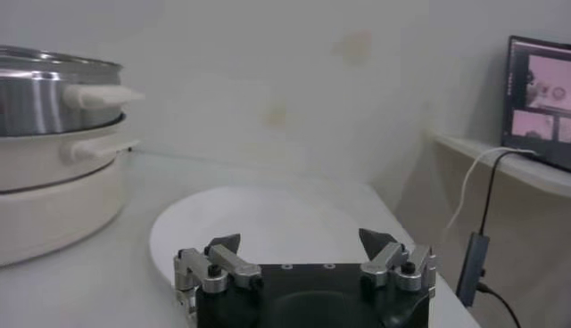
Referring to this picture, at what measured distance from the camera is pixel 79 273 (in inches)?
13.03

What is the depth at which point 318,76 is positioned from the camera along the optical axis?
2.325ft

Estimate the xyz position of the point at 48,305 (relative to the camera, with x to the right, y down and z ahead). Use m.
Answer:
(-0.235, 0.134, 0.286)

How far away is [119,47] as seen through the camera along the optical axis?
0.682 meters

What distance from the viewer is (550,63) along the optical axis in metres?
0.674

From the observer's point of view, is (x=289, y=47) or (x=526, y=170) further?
(x=289, y=47)

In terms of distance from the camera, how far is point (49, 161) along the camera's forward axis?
31.3cm

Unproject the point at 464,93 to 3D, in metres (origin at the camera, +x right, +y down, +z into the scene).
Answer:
(0.442, -0.191, 0.730)

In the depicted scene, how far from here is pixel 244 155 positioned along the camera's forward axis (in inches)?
29.79

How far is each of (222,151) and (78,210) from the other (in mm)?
416

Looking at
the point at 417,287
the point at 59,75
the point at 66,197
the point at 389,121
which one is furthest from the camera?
the point at 389,121

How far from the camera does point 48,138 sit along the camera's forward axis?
30.3 centimetres

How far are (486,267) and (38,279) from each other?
3.326 ft

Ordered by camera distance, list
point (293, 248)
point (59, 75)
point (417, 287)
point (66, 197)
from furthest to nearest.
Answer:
point (293, 248)
point (66, 197)
point (59, 75)
point (417, 287)

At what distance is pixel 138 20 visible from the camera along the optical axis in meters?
0.668

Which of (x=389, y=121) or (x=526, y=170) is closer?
(x=526, y=170)

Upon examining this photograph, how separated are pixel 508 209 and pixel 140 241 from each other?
0.892 m

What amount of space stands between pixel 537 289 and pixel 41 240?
1180 millimetres

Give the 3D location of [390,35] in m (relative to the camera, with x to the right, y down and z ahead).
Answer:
(0.241, -0.316, 0.688)

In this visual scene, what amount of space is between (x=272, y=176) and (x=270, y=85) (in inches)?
8.75

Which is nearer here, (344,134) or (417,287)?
(417,287)

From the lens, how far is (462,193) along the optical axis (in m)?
0.806

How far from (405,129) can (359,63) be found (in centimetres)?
20.4
